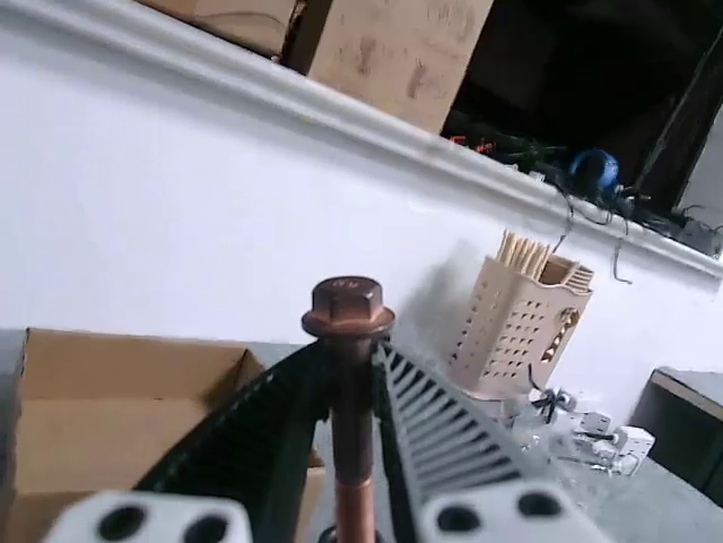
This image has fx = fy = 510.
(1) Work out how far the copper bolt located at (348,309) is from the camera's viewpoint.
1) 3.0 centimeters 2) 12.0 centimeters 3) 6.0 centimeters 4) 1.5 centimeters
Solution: 2)
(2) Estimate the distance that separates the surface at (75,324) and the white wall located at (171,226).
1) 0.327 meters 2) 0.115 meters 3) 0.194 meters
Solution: 2)
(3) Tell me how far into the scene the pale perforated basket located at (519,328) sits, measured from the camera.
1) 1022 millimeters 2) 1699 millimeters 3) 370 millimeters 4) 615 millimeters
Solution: 4)
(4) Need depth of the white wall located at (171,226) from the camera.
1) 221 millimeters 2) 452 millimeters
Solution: 2)
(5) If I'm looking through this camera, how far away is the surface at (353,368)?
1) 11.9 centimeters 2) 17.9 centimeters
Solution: 1)
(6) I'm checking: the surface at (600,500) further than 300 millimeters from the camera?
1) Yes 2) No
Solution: 1)
